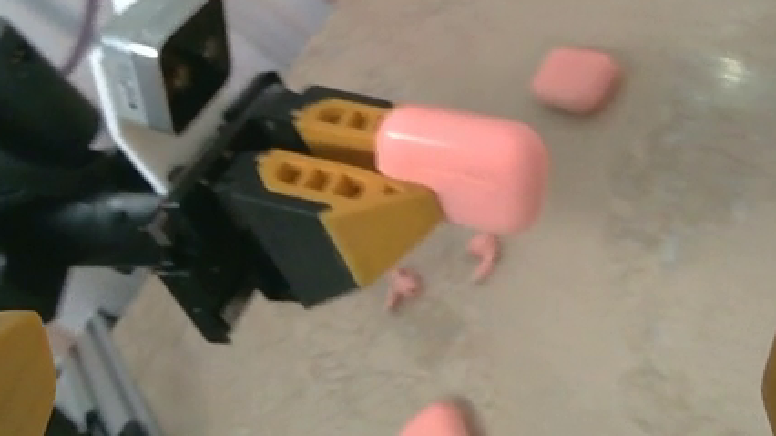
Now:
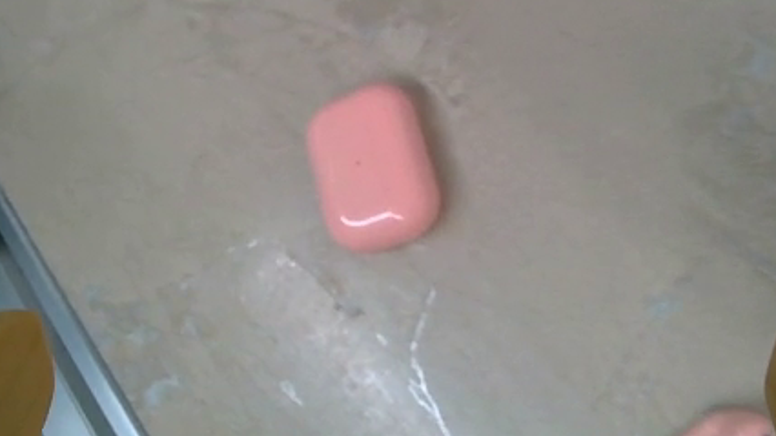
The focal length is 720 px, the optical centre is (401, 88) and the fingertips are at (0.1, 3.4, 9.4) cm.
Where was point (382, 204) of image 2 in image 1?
out of view
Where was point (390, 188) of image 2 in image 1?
out of view
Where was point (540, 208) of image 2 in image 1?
out of view
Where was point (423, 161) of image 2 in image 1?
out of view
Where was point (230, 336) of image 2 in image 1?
out of view
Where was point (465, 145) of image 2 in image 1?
[496, 434]
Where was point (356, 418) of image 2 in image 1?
out of view
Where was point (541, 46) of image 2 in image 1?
[533, 356]
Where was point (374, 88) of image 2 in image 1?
[434, 404]
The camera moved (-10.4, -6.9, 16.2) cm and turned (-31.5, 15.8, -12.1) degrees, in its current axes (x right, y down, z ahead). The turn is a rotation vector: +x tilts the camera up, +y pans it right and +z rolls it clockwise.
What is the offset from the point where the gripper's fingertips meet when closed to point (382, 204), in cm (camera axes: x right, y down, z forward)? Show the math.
Same point in image 1: out of view, so can't triangulate
Depth by eye ≈ 25.3 cm
Right of the camera = (x - centre x) · depth / focal length = (382 - 401) · 25.3 / 720 = -0.7 cm
Down from the camera = (y - centre y) · depth / focal length = (204 - 88) · 25.3 / 720 = 4.1 cm
From the fingertips = (right, down, depth) - fingertips = (-0.7, 4.1, 25.3) - (0.1, 3.4, 9.4) = (-0.8, 0.7, 15.9) cm
Between the fingers? no
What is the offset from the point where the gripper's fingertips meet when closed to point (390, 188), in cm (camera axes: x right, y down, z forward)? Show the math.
Same point in image 1: out of view, so can't triangulate
Depth by eye ≈ 25.4 cm
Right of the camera = (x - centre x) · depth / focal length = (390 - 401) · 25.4 / 720 = -0.4 cm
Down from the camera = (y - centre y) · depth / focal length = (188 - 88) · 25.4 / 720 = 3.5 cm
From the fingertips = (right, down, depth) - fingertips = (-0.4, 3.5, 25.4) - (0.1, 3.4, 9.4) = (-0.5, 0.1, 16.0) cm
Between the fingers? no
